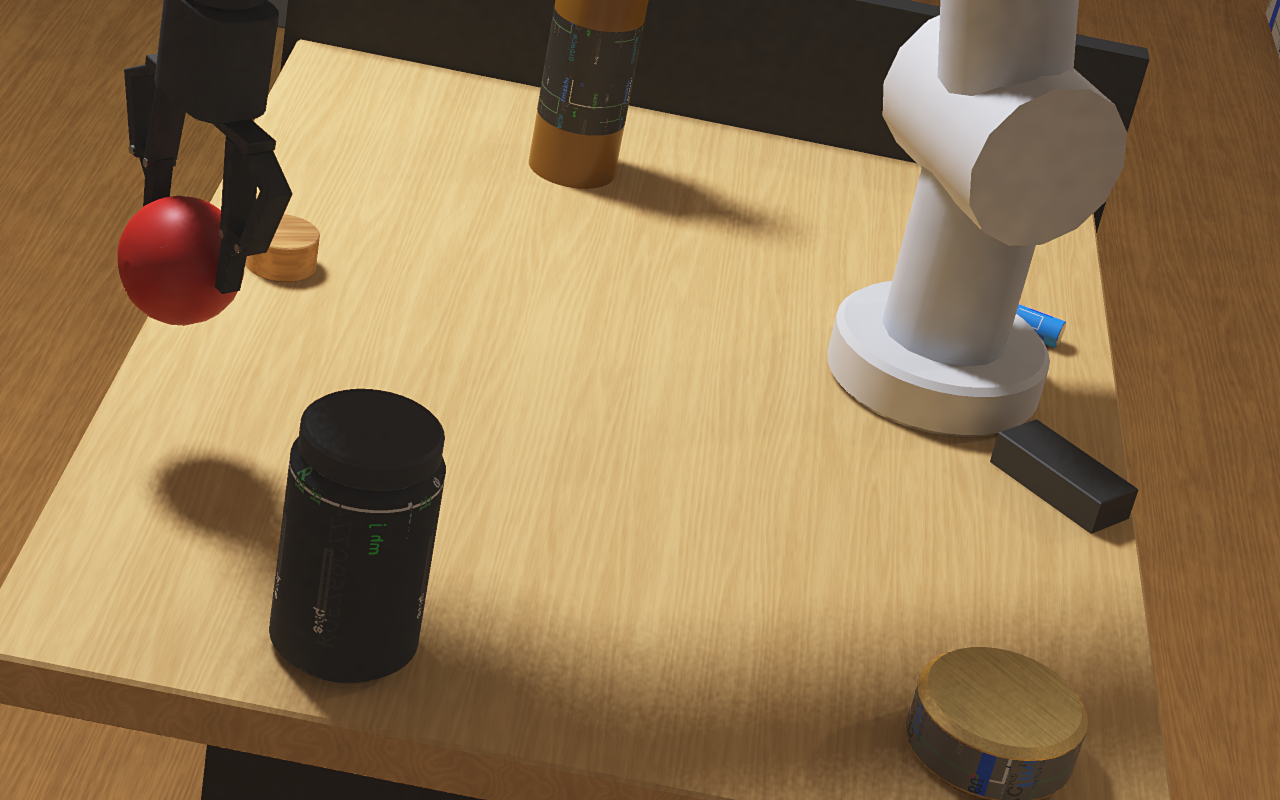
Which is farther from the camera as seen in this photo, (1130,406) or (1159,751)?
(1130,406)

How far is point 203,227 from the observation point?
4.207 feet

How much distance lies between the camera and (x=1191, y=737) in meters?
2.61

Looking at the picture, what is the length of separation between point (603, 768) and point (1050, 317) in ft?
1.83

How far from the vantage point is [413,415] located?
118.3 cm

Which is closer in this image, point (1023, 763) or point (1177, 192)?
point (1023, 763)

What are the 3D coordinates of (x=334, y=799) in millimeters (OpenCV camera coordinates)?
(-263, 344, 2178)

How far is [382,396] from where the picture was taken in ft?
3.91

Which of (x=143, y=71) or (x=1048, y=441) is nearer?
(x=143, y=71)

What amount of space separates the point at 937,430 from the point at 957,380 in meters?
0.03

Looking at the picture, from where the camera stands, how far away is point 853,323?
5.016 ft

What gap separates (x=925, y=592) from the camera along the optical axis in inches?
53.61

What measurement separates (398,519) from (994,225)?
44.3cm

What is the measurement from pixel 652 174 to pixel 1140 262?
193.2 centimetres

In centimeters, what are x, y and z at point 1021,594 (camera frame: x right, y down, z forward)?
(20.8, 10.6, 137.6)

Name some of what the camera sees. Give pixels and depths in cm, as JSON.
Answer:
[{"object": "cylinder", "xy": [288, 252], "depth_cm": 151.1}, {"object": "box", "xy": [1064, 476], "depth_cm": 144.6}]

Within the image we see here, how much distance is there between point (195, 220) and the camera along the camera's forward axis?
4.208 feet

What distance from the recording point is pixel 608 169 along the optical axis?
1.70 metres
